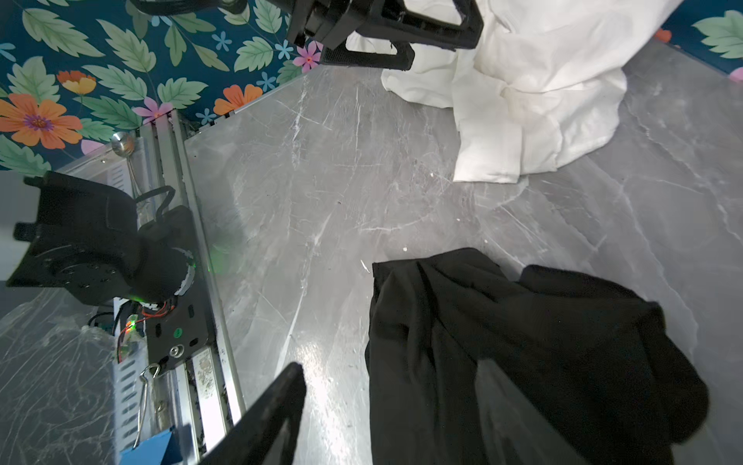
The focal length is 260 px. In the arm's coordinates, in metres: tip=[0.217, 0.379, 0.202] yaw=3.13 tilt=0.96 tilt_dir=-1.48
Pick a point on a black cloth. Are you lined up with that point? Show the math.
Black cloth: pixel (576, 340)
Spot straight below the gripper: (406, 372)
Gap right in the picture ≈ 0.118 m
Gap up in the picture ≈ 0.018 m
Picture right, in the arm's axes = (cos(yaw), sin(yaw)) = (cos(3.13), sin(3.13)) = (-1.000, 0.012)
Picture up, in the arm's axes = (-sin(yaw), cos(yaw)) = (-0.012, -1.000)
Move = gap right × picture right + gap up × picture up = 0.118 × (-1.000, 0.012) + 0.018 × (-0.012, -1.000) = (-0.118, -0.017) m
Goal = tip + move = (0.217, 0.379) + (-0.118, -0.017) = (0.099, 0.362) m
Distance to move = √((-0.118)² + (-0.017)²) = 0.119 m
Lined up (within 0.02 m)? 0.119 ≥ 0.02, so no
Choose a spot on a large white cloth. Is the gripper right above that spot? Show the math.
Large white cloth: pixel (532, 91)
Spot straight below the gripper: (406, 372)
Gap right in the picture ≈ 0.165 m
Gap up in the picture ≈ 0.286 m
Picture right, in the arm's axes = (cos(yaw), sin(yaw)) = (cos(3.13), sin(3.13)) = (-1.000, 0.012)
Picture up, in the arm's axes = (-sin(yaw), cos(yaw)) = (-0.012, -1.000)
Move = gap right × picture right + gap up × picture up = 0.165 × (-1.000, 0.012) + 0.286 × (-0.012, -1.000) = (-0.168, -0.284) m
Goal = tip + move = (0.217, 0.379) + (-0.168, -0.284) = (0.049, 0.095) m
Distance to move = √((-0.168)² + (-0.284)²) = 0.330 m
Lined up (within 0.02 m)? 0.330 ≥ 0.02, so no
